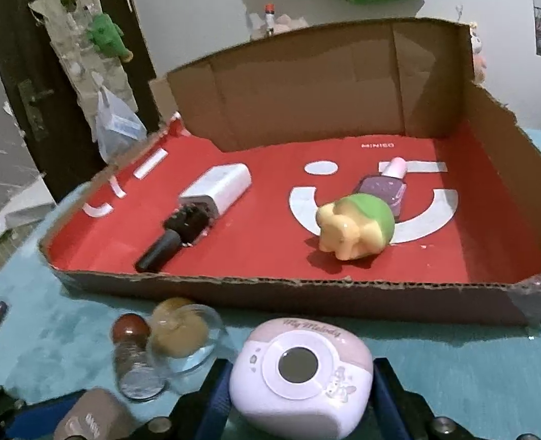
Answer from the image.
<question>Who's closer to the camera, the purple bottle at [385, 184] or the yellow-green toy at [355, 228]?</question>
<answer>The yellow-green toy.</answer>
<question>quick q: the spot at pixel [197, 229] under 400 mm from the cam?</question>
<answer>Yes.</answer>
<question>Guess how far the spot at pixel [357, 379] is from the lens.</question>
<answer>89 mm.</answer>
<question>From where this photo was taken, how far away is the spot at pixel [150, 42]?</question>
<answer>1331 mm.</answer>
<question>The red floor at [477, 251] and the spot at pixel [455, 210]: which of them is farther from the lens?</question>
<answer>The spot at pixel [455, 210].</answer>
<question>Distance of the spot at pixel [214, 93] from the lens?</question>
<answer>369 mm.</answer>
